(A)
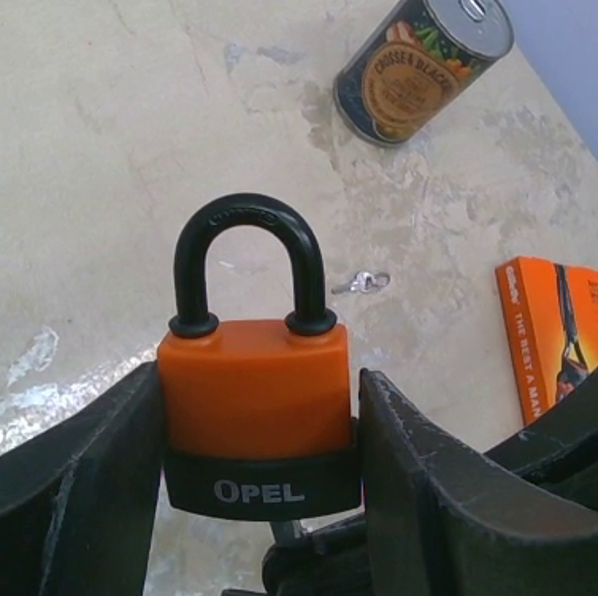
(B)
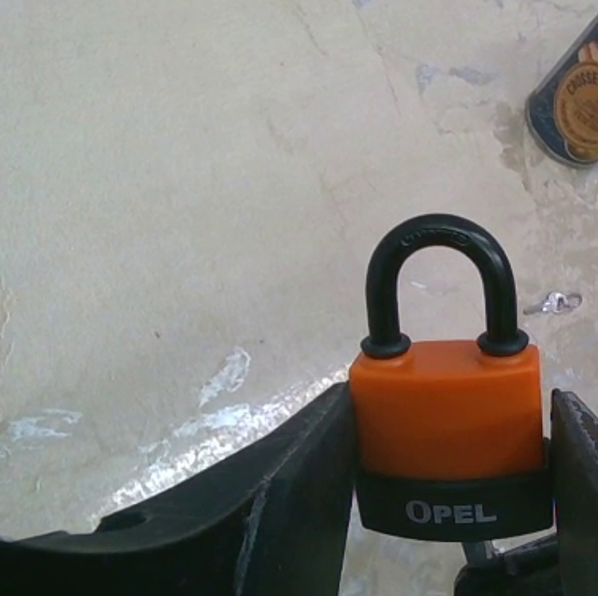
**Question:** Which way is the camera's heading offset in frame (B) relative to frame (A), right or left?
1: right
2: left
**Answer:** 2: left

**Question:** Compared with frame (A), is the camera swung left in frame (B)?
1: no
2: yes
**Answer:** 2: yes

